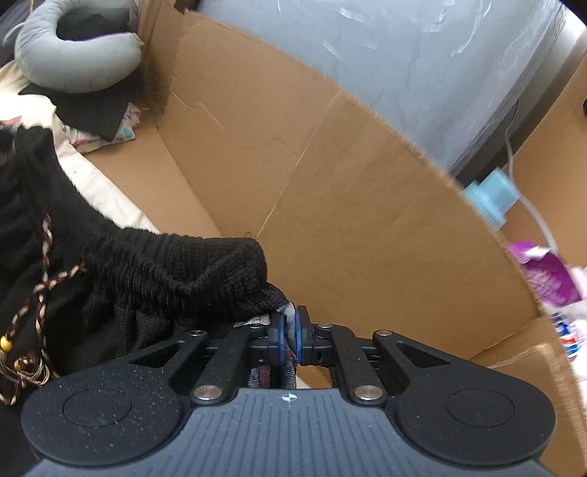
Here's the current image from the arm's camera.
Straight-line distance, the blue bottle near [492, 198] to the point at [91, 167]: 0.434 m.
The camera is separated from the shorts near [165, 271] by 0.138 m.
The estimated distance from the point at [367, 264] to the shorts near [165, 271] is 0.151 m.
